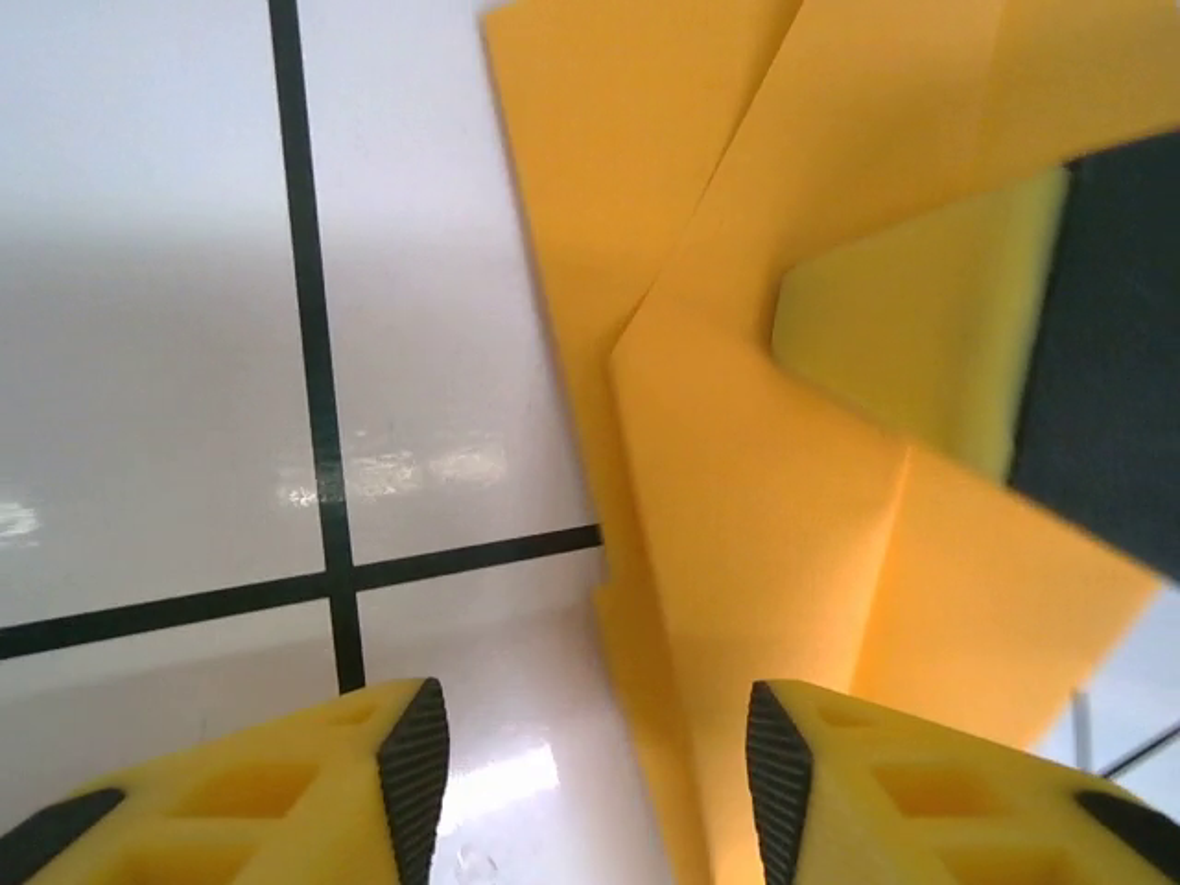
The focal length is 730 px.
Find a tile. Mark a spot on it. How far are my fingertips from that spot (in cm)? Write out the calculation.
Where the fingertips would meet: pixel (597, 712), depth ≈ 9.4 cm
Tile: pixel (461, 460), depth ≈ 12.0 cm
Forward = object depth - fingertip depth = 12.0 - 9.4 = 2.6 cm
Right of the fingertips ≈ -2.2 cm
Down from the fingertips ≈ -3.2 cm
Straight-line distance = sqrt(forward^2 + right^2 + down^2) = sqrt(2.6^2 + (-2.2)^2 + (-3.2)^2) = 4.7 cm
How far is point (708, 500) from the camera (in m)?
0.136
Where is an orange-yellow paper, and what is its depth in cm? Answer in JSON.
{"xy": [703, 589], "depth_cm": 13.6}
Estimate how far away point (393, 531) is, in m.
0.115
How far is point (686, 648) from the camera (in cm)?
13.6
